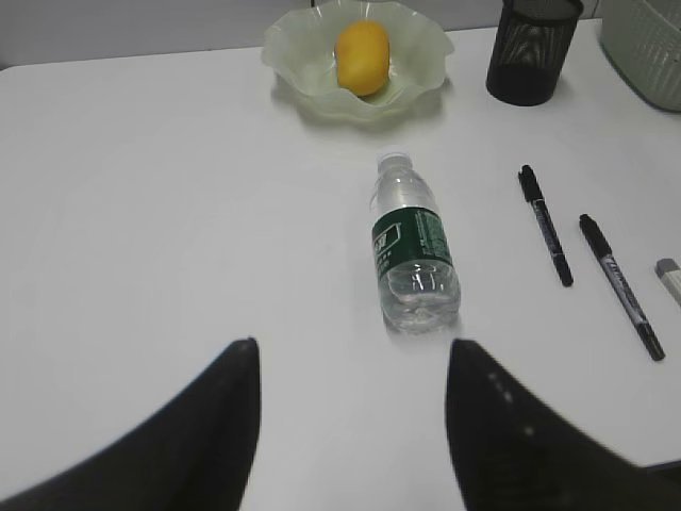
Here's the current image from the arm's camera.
0.13 metres wide hole, the bottle pass or not
True or false?
true
Which of these is closer to the viewer: the bottle or the pen @ (594, 236)? Tell me briefly.
The bottle is closer to the camera.
